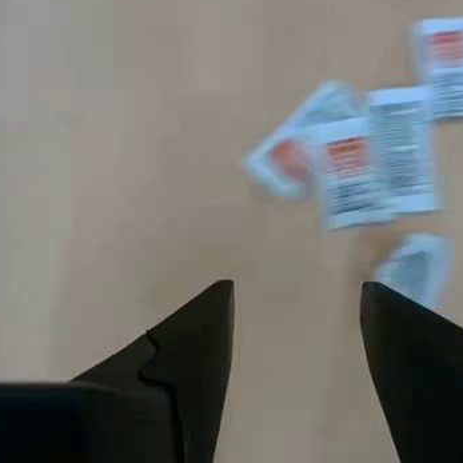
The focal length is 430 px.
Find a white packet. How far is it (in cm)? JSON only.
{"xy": [450, 48], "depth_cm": 22.7}
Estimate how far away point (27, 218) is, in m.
0.213
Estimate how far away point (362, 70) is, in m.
0.224
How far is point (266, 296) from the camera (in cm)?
22.2
